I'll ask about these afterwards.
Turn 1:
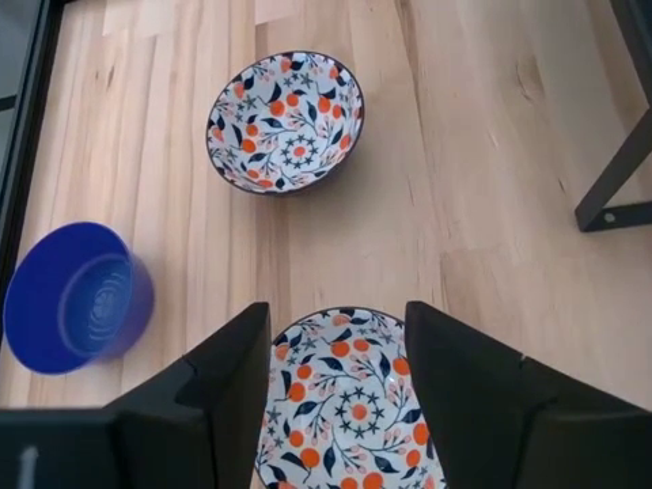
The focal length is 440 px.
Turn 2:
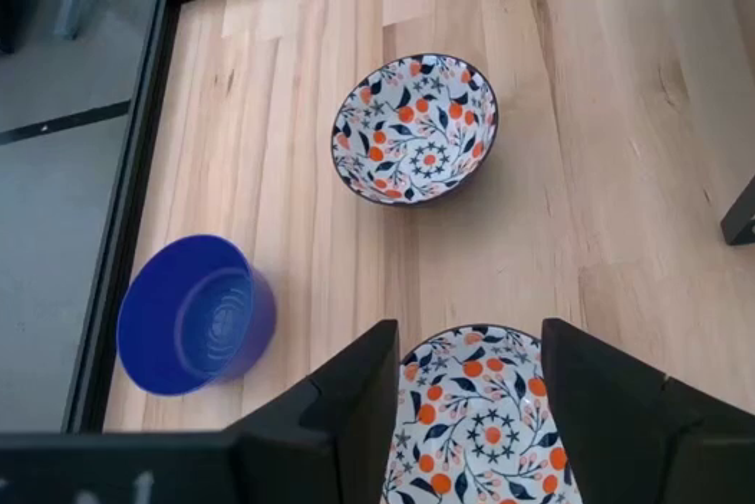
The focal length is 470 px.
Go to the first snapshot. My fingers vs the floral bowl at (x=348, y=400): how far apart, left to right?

2.0 centimetres to the right

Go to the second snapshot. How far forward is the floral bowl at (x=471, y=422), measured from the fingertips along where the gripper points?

About 14.2 centimetres

